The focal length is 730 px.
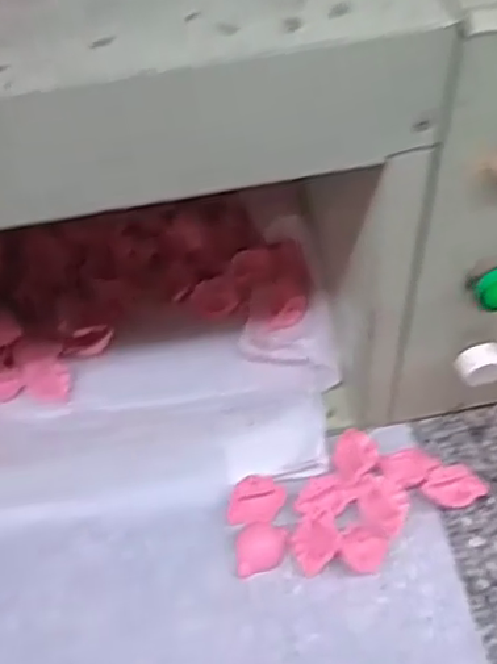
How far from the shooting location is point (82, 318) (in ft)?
1.695

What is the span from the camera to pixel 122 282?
0.539 metres

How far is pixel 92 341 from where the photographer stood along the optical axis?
505 mm

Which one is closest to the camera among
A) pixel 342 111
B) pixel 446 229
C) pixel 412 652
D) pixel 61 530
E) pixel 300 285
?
pixel 342 111

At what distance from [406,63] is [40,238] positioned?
0.331m

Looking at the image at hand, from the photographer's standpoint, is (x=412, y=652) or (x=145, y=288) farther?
(x=145, y=288)

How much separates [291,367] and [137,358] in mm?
106

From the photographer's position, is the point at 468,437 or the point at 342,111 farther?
the point at 468,437

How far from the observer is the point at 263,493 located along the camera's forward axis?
0.446 metres

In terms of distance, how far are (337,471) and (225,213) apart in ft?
0.701

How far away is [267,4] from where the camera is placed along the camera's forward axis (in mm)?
274

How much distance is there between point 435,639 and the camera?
40.9 centimetres

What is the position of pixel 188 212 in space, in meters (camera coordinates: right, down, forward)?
(-0.046, -0.092, 0.560)

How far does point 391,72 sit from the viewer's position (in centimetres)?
27.9

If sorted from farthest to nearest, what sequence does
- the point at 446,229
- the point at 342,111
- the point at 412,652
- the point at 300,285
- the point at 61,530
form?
the point at 300,285, the point at 61,530, the point at 412,652, the point at 446,229, the point at 342,111

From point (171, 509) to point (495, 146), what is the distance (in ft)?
0.914

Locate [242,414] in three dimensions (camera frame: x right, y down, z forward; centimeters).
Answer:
(-0.4, 5.3, 47.4)

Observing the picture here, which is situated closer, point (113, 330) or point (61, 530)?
point (61, 530)

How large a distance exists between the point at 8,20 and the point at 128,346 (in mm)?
265

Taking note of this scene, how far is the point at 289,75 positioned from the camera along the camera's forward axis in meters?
0.269

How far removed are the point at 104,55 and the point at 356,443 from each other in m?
0.291

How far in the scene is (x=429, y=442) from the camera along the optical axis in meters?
0.486

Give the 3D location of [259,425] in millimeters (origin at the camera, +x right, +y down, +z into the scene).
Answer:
(7, 60, 471)
